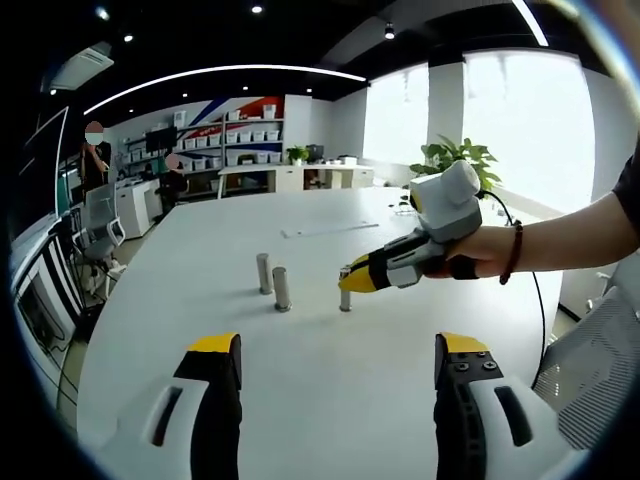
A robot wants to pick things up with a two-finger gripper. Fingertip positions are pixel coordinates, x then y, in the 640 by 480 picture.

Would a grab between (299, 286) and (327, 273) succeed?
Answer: No

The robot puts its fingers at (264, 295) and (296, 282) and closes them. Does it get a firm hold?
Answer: Yes

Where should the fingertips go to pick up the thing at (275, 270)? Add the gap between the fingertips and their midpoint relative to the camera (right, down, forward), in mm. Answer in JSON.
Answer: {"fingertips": [[269, 290], [293, 287]], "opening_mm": 34, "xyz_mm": [-71, 63, 285]}

